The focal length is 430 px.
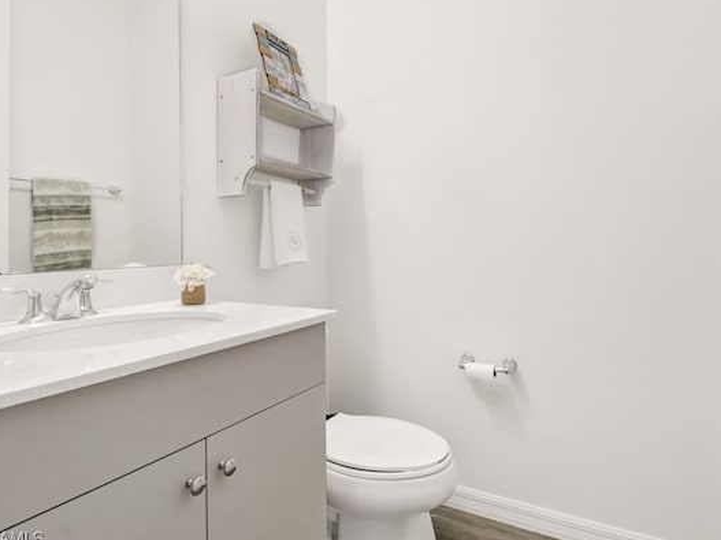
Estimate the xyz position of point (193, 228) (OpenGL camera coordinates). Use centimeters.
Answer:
(-53, 13, -141)

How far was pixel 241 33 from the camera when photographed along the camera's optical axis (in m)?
1.57

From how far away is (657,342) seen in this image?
4.48 feet

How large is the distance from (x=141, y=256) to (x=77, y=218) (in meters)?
0.19

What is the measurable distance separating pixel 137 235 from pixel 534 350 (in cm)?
137

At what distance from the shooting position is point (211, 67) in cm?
146

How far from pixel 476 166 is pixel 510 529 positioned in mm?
1386

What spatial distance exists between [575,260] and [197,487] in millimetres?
1329

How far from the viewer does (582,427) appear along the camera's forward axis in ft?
4.89

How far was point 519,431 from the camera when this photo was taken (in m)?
1.61

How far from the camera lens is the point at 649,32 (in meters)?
1.35

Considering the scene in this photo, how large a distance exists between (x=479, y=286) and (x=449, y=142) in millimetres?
590

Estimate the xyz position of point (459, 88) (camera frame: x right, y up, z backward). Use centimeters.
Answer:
(40, 73, -169)

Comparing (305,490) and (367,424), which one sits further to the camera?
(367,424)

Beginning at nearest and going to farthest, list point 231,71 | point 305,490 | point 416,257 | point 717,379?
point 305,490, point 717,379, point 231,71, point 416,257

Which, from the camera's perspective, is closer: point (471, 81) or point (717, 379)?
point (717, 379)

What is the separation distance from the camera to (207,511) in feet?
2.58

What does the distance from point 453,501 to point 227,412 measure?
130 cm

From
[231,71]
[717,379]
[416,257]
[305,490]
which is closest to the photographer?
[305,490]

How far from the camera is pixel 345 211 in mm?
1993

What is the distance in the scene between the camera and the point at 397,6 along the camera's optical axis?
1.82 meters

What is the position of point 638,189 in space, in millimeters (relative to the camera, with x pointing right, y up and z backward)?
(925, 269, -1376)
